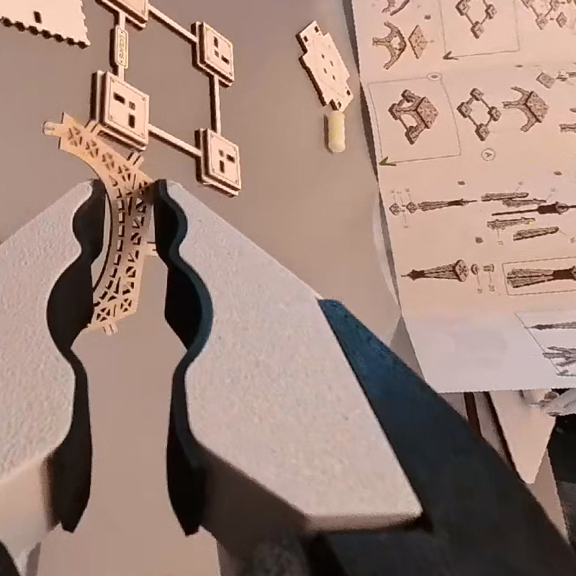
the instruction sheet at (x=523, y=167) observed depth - 0.418 meters
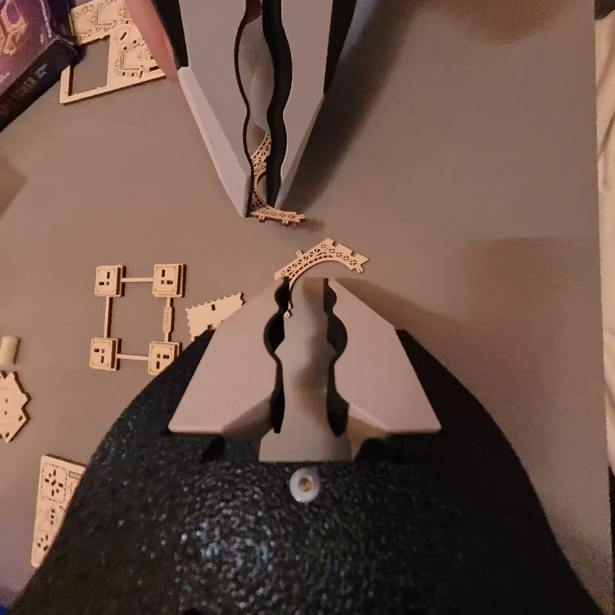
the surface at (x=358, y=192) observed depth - 0.165 meters
